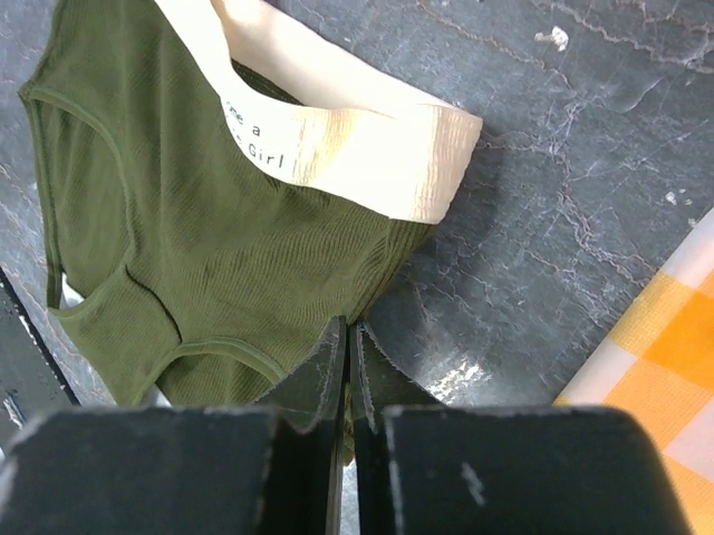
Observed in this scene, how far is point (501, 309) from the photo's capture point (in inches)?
6.56

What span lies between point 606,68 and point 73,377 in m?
0.36

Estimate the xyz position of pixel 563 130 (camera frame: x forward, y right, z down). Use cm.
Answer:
(14.9, 7.2, -4.7)

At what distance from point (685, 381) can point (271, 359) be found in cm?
15.7

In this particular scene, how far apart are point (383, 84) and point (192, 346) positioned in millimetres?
153

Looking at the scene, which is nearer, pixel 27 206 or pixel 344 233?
pixel 344 233

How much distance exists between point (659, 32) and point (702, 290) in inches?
3.15

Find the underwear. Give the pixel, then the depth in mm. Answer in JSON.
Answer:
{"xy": [191, 223], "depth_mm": 216}

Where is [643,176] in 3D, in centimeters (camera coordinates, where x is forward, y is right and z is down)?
(14.1, 9.4, -3.0)

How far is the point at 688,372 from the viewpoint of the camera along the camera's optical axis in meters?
0.14

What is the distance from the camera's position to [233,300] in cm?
20.4

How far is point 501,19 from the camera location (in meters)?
0.15

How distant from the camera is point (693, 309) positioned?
0.13 metres

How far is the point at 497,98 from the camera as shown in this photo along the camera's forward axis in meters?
0.16

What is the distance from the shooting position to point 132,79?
0.743ft

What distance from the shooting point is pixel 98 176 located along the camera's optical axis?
258 mm

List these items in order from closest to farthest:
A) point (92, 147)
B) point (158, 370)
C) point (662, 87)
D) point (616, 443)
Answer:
point (616, 443), point (662, 87), point (158, 370), point (92, 147)

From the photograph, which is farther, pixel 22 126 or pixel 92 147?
pixel 22 126
